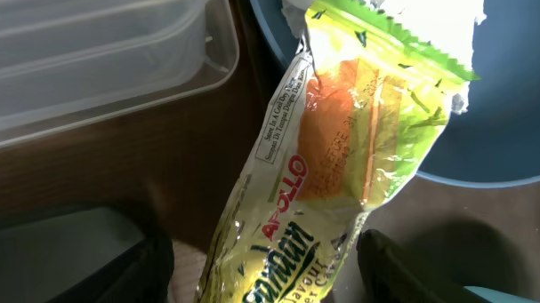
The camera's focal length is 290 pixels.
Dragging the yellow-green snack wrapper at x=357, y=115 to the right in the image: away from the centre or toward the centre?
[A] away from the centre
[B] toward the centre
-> [A]
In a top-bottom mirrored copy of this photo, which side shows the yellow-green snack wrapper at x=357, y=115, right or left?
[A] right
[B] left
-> [A]
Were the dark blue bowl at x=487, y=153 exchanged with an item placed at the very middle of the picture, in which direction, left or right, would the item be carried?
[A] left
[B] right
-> [B]
